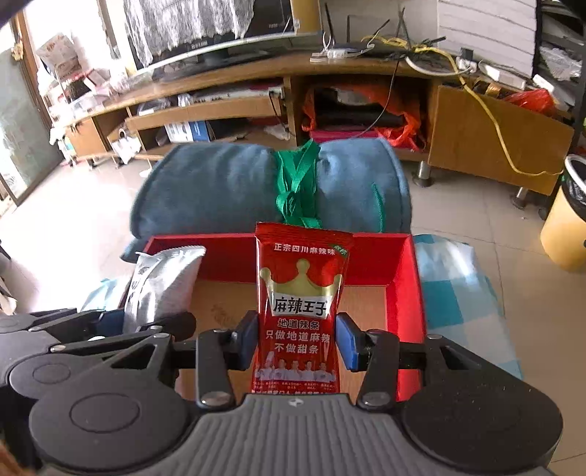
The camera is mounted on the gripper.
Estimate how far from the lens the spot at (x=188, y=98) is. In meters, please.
Depth: 0.724 m.
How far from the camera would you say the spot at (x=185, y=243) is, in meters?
Looks like 0.276 m.
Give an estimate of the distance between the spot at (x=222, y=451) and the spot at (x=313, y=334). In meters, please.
Around 0.092 m.
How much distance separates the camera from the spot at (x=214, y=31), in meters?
It's roughly 0.673 m from the lens.
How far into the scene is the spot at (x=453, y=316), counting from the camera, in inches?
About 9.3 in.
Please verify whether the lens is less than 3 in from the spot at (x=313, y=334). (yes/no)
no
